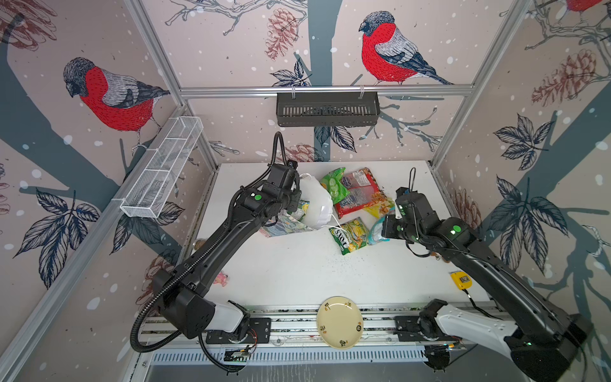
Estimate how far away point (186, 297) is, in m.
0.388
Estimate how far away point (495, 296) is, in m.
0.439
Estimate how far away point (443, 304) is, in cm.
65.9
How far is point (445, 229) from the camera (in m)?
0.490
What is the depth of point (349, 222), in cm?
98.5
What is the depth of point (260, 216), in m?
0.509
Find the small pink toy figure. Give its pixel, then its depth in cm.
(221, 279), 83.2 cm
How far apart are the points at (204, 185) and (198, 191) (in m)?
0.065
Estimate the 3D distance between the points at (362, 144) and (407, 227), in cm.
68.6
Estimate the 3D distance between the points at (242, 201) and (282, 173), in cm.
11.5
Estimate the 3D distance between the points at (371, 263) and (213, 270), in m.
0.608
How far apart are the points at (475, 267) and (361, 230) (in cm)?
51.3
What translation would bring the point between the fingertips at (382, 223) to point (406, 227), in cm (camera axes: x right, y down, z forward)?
1.5, -1.6, -15.2
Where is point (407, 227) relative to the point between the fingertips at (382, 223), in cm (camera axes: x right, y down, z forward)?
1.6, -1.7, -16.0
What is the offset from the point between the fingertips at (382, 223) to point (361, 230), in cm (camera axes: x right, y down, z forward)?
-2.9, 6.2, 19.7
